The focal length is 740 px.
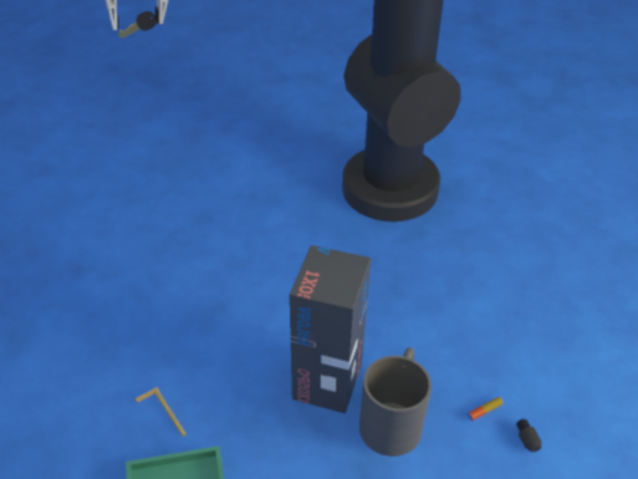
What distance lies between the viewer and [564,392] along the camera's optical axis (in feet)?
2.877

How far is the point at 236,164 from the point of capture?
117.6 centimetres

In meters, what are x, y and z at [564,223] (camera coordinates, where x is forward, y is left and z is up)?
(1.085, -0.347, 0.022)

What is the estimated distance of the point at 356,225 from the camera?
3.536 ft

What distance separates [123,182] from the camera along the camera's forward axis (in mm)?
1144

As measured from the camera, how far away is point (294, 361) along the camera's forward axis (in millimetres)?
808

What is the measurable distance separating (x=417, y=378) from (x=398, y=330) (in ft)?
0.462

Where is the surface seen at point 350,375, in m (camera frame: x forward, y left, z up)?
(0.810, -0.034, -0.149)

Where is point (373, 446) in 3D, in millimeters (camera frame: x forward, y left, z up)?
(810, -60, -227)

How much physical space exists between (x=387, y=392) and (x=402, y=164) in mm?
345

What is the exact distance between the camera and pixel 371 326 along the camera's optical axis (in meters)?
0.944

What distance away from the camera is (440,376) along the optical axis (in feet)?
2.922

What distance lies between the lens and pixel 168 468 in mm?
792

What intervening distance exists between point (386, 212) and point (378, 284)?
0.399 feet

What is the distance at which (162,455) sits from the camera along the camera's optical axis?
79.0cm
